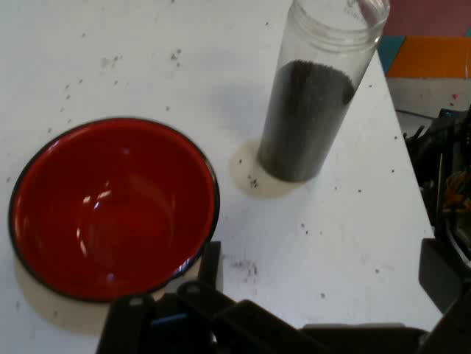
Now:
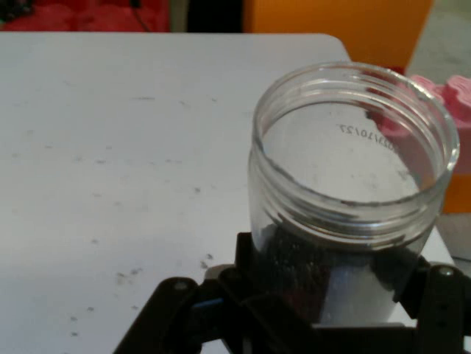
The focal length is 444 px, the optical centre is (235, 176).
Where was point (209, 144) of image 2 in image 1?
out of view
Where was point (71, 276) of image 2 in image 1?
[63, 58]
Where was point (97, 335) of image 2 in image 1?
[86, 98]
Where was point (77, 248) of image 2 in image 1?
[68, 39]
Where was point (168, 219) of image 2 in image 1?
[144, 22]
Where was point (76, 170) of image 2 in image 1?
out of view
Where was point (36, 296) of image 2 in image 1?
[36, 70]
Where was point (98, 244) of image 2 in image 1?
[85, 37]
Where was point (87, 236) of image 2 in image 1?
[76, 31]
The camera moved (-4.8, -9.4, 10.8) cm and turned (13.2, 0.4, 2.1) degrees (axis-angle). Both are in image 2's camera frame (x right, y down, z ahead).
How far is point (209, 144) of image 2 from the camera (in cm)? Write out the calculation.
Match in image 1: out of view, so can't triangulate
Estimated depth ≈ 52.1 cm
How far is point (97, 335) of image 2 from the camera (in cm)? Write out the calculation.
Match in image 1: (86, 98)
Lens distortion: small
Corrected for the turn = (86, 98) rotated by (-13.2, -0.4, -2.1) degrees = (84, 207)
Shift in y = 207 - 335 = -128 px
Pixels from centre = 207 - 176 = 31 px
Depth = (focal length * move down - pixels from centre * move ahead) / shift = (444 * (-9.4) - 31 * 10.8) / (-128) = (-4173.6 - 334.8) / (-128) = -4508.4 / (-128) = 35.2 cm
